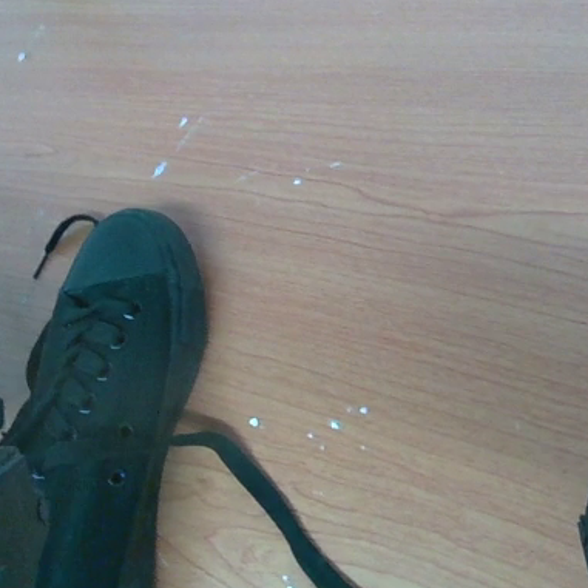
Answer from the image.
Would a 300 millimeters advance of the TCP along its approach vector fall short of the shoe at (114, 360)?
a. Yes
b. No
b.
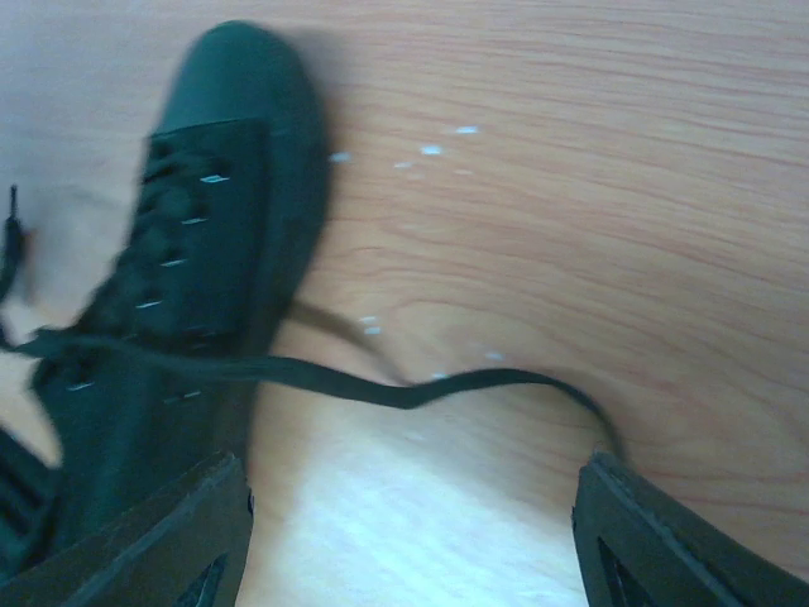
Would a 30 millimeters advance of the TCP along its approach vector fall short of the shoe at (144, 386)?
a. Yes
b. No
a.
